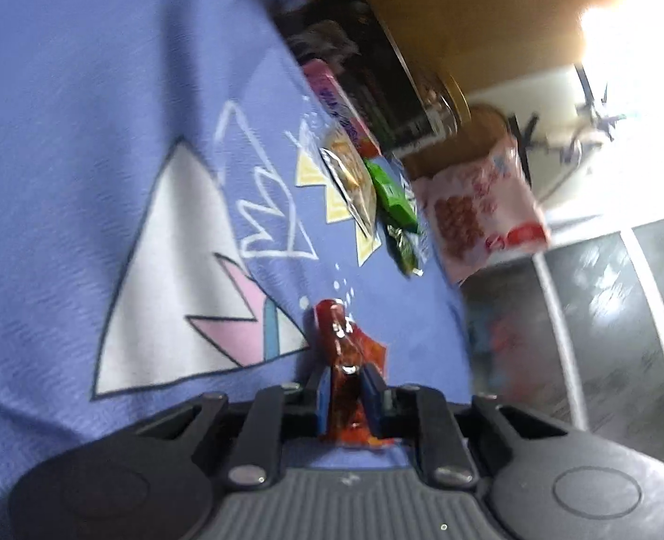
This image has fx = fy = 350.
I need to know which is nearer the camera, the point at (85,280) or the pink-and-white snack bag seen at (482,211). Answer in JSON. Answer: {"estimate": "point at (85,280)"}
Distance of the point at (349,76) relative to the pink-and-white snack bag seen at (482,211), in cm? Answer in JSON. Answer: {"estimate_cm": 40.1}
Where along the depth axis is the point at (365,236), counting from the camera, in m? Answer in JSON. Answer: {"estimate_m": 0.290}
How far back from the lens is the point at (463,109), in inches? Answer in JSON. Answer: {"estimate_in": 17.9}
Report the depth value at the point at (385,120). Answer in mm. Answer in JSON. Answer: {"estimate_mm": 344}
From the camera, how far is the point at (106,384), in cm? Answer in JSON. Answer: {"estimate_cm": 7.1}
